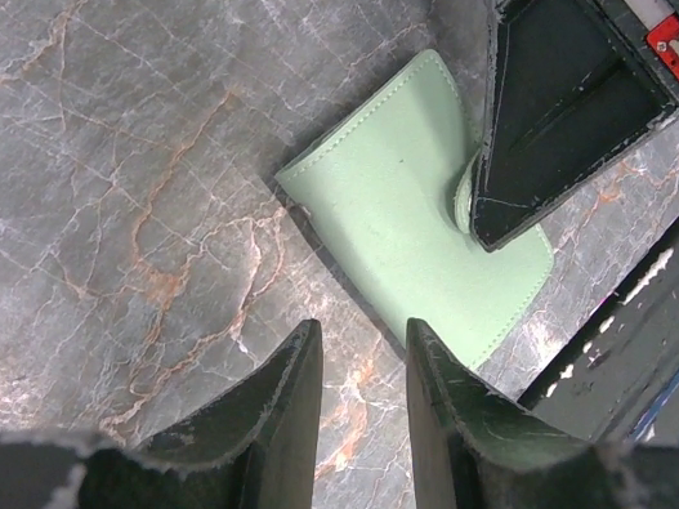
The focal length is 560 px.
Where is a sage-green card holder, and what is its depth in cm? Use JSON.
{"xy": [374, 181], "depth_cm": 19.9}
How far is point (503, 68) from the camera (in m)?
0.18
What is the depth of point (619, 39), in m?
0.15
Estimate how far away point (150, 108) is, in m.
0.17
